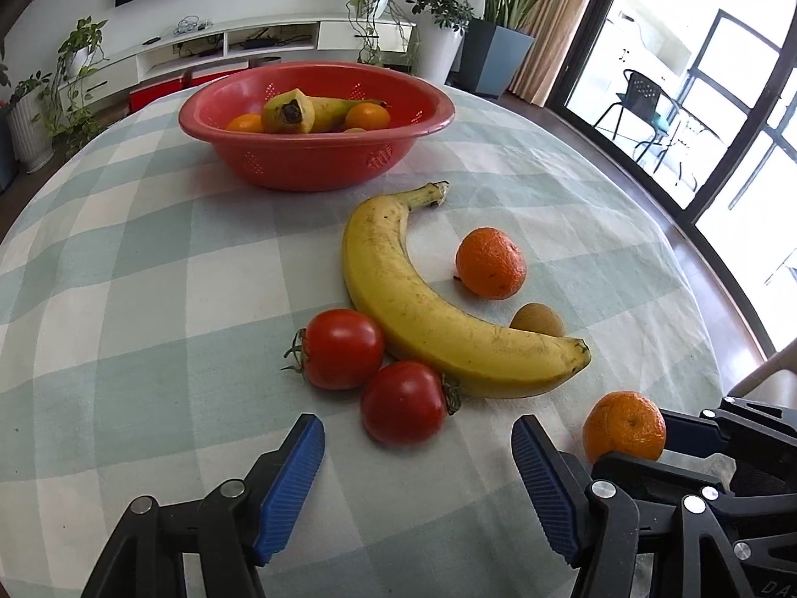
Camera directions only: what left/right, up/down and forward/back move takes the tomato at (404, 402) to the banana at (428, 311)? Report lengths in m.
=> 0.009 right, 0.032 up, 0.019 forward
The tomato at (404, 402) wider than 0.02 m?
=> Yes
